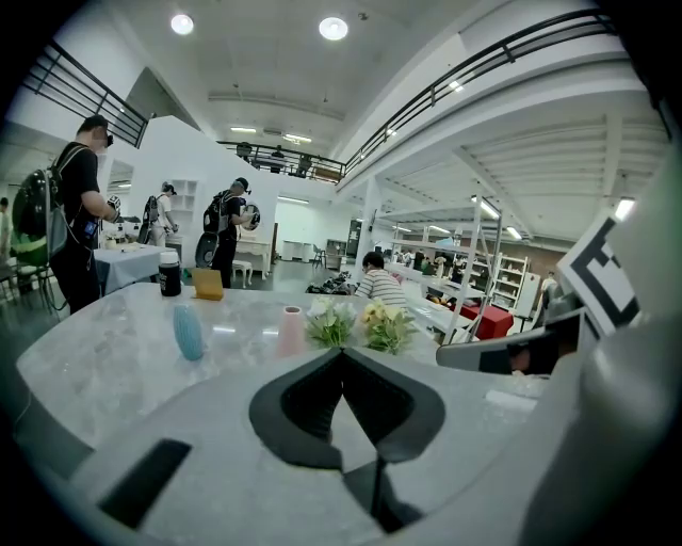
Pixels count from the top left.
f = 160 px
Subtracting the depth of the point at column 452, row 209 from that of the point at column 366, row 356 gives -1.40 metres.
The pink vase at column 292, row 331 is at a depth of 0.30 metres.
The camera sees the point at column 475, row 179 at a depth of 2.23 metres.
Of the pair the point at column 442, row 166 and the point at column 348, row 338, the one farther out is the point at column 442, row 166.
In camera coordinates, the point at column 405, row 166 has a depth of 2.36 metres.
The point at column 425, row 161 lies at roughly 2.01 metres from the camera.
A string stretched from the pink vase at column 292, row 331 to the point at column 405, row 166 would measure 3.01 metres.
